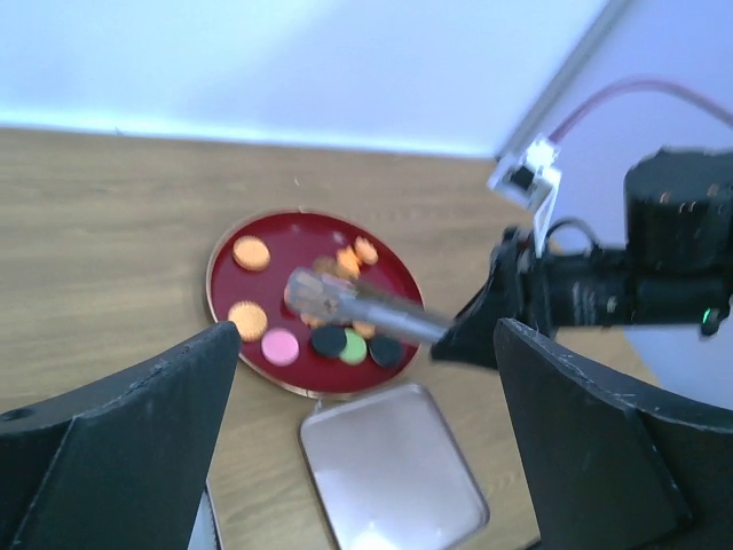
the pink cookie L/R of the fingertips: left
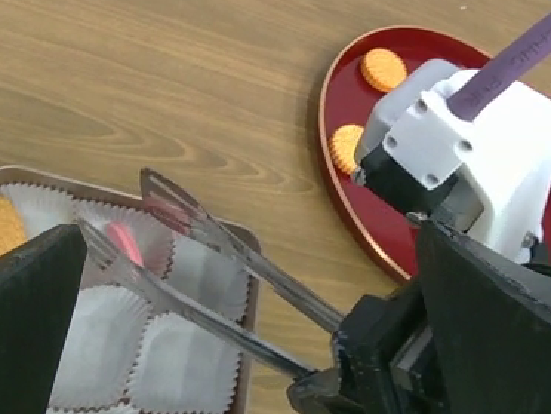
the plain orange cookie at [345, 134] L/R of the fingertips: right
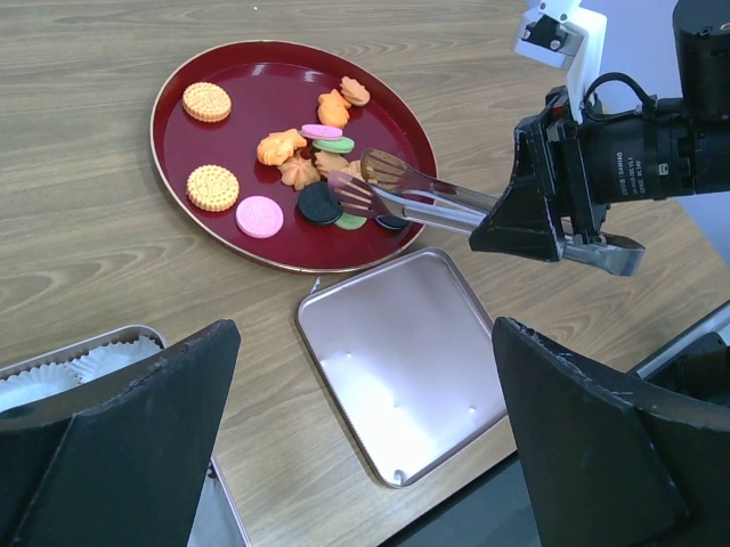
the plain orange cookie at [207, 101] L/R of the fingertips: left
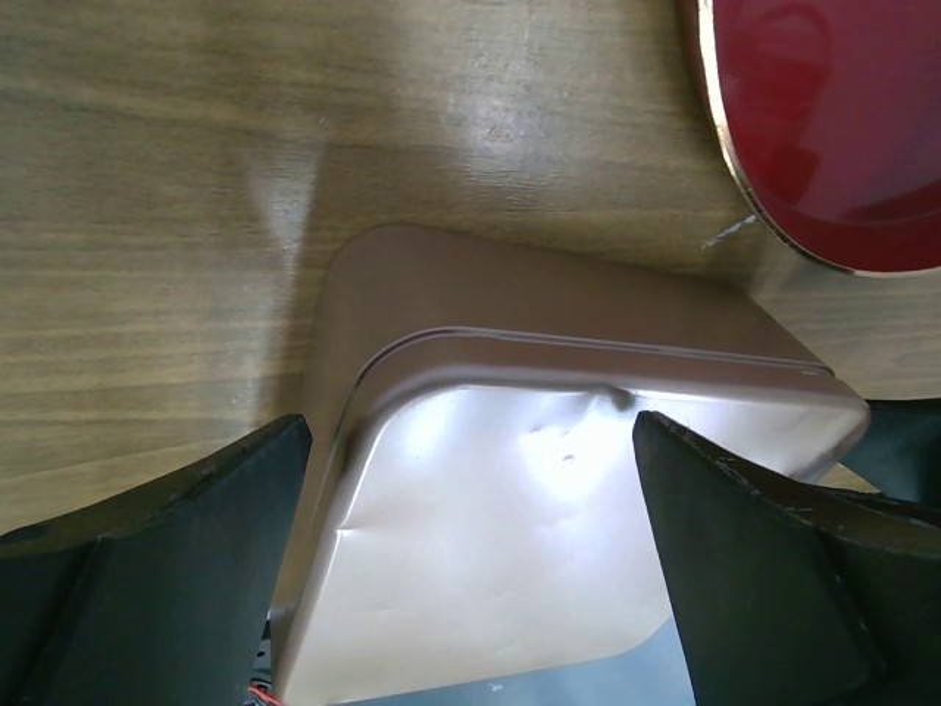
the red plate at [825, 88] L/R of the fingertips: right
